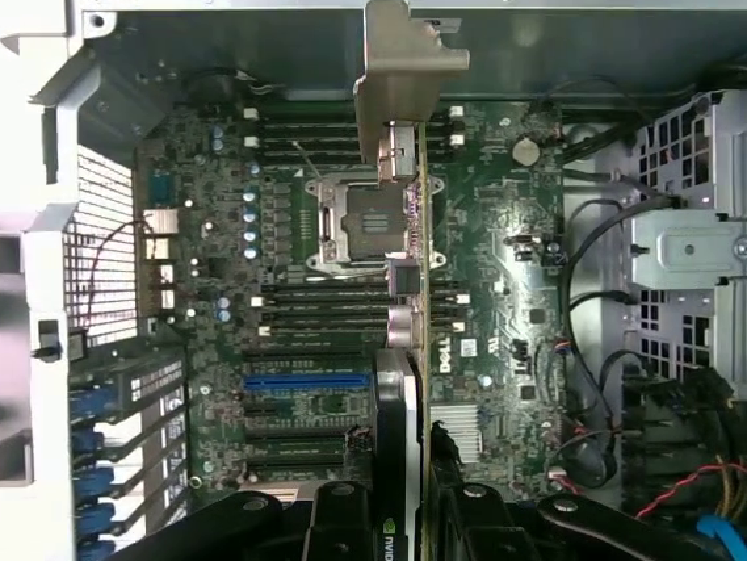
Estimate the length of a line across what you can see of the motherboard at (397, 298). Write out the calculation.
True span ≈ 30.1 cm
Edges: (147, 304), (557, 295)
Apparent span = sqrt((557 - 147)^2 + (304 - 295)^2) = 410 px
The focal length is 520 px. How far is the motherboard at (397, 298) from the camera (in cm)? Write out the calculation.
Distance from the camera = focal length * true span / apparent span = 520 * 30.1 / 410 = 38.2 cm
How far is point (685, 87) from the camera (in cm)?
37.2
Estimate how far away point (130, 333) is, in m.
0.336
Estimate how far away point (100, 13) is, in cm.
23.2
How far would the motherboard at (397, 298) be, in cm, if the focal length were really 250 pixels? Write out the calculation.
Distance from the camera = focal length * true span / apparent span = 250 * 30.1 / 410 = 18.4 cm
